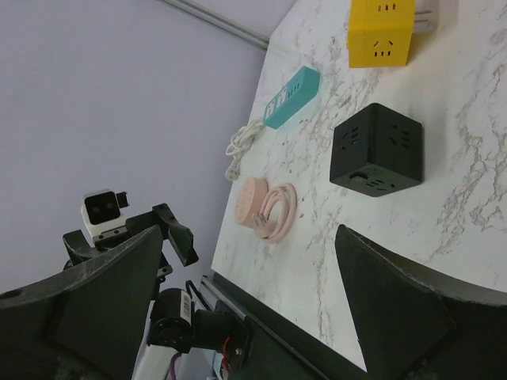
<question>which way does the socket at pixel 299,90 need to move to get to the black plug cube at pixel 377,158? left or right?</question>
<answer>Right.</answer>
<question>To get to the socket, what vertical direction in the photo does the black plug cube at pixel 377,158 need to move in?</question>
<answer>Up.</answer>
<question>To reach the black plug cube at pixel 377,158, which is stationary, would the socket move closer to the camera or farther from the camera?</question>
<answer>Closer.</answer>
